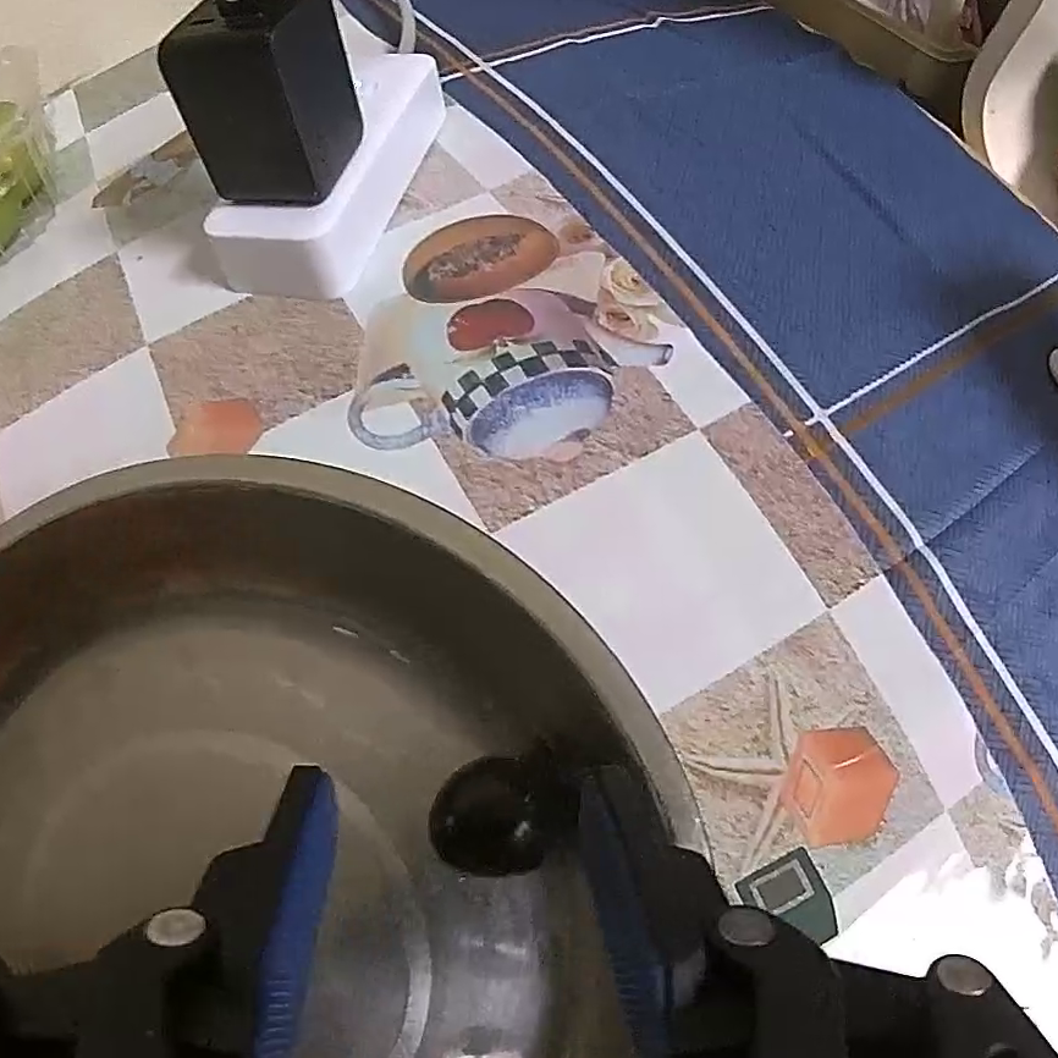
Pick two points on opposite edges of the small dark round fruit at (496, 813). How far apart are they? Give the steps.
Real size ≈ 2.6 cm
Opposite edges: (496, 756), (496, 876)
Size in the image = 876 − 756 = 120 px
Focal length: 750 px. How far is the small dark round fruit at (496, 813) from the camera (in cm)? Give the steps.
Depth = focal length × real size / size in the image = 750 × 2.6 / 120 = 16.2 cm
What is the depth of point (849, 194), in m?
0.23
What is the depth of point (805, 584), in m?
0.18
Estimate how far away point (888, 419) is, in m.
0.20
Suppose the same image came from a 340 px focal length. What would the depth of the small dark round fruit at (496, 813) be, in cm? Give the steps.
Depth = focal length × real size / size in the image = 340 × 2.6 / 120 = 7.4 cm
